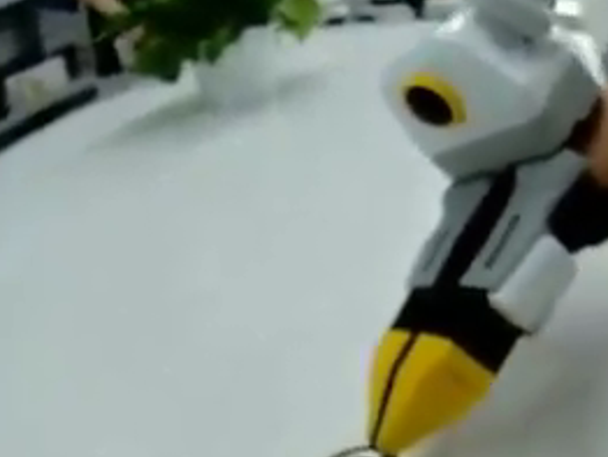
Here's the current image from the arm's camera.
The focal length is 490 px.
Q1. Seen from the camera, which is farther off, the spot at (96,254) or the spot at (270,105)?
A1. The spot at (270,105)

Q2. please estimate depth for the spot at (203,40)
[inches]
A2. 28.5 inches

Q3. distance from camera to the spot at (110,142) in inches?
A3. 30.3 inches

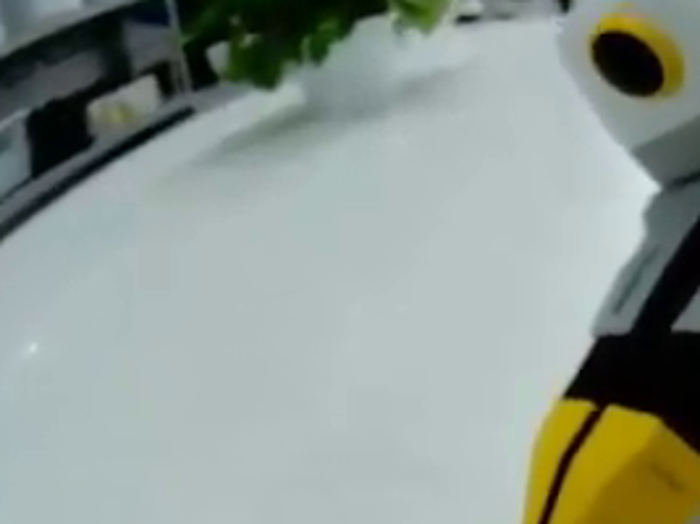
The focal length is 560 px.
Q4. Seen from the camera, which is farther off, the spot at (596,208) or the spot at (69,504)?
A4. The spot at (596,208)

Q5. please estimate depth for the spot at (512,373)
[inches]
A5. 8.9 inches

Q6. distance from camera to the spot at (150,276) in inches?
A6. 17.8 inches

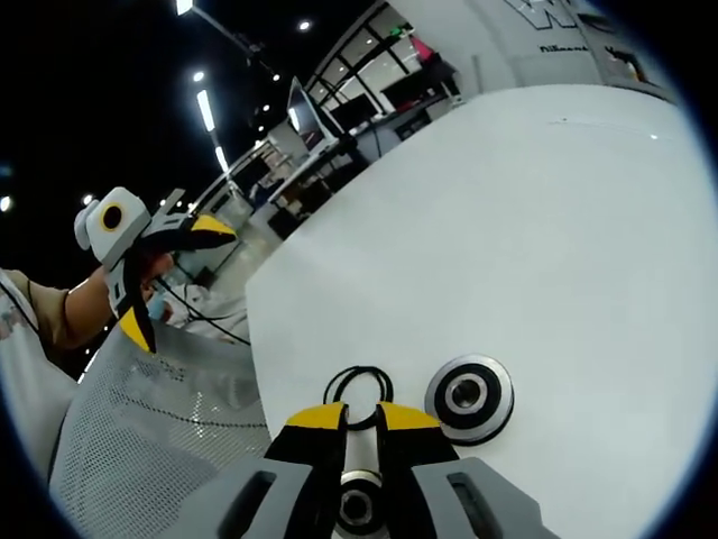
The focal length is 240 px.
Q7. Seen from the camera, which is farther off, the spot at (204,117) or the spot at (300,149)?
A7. The spot at (300,149)

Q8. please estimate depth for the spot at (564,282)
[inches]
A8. 4.2 inches

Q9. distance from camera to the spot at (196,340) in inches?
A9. 9.9 inches

